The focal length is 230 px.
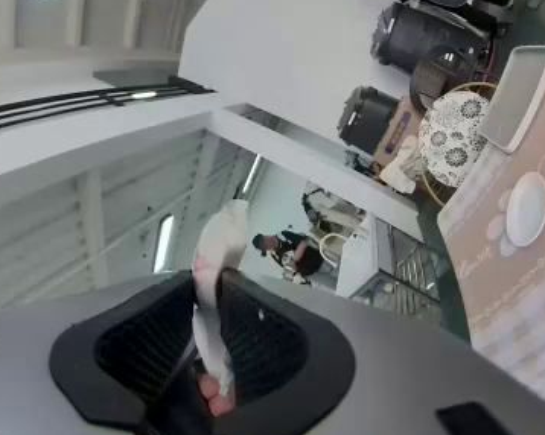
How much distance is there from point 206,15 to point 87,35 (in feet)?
9.329

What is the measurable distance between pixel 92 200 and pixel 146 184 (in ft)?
2.848

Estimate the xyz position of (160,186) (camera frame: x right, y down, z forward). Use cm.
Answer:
(-127.8, -32.7, 242.5)

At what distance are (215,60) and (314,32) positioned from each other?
4.626 feet

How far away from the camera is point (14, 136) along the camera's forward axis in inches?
27.88

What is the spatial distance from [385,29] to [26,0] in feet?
16.701

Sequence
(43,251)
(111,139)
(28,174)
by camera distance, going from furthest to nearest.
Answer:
1. (43,251)
2. (111,139)
3. (28,174)

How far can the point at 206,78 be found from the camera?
282.7 cm

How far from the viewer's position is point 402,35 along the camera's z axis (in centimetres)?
148.4

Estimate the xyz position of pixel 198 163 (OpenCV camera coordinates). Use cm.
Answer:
(-101.8, -74.3, 304.2)

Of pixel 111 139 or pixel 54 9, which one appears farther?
pixel 54 9

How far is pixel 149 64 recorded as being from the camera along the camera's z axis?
3.274 meters

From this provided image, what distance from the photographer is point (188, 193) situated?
319.9 cm

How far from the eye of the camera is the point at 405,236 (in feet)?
6.634

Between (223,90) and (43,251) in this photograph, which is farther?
(223,90)

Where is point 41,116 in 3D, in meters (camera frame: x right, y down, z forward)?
(-1.856, -0.747, 1.128)

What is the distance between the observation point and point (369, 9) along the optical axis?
188.7 centimetres

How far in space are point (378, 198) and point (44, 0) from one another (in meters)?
5.658

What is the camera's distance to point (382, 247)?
1702mm

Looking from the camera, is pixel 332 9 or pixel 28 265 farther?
pixel 332 9

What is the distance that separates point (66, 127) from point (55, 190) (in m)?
0.509

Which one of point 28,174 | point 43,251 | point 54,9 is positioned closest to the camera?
point 28,174

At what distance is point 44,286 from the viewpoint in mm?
1449
